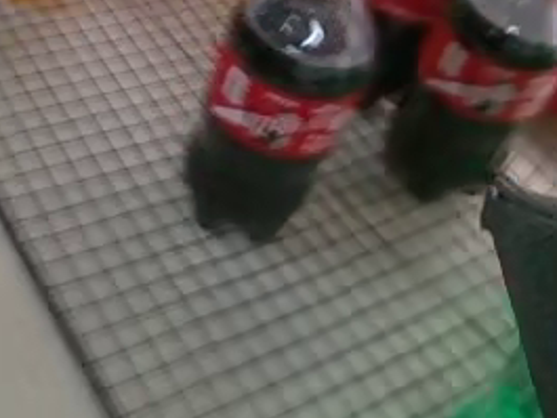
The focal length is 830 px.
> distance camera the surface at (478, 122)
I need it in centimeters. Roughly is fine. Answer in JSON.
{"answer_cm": 41}
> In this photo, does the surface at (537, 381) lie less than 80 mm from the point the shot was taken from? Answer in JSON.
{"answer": false}
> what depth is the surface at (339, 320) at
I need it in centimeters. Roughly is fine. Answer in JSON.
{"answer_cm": 39}
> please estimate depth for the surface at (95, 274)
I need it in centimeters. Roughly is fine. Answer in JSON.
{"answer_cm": 36}
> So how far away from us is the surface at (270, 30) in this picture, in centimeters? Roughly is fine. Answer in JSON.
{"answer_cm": 32}
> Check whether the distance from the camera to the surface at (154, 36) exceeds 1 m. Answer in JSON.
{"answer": false}
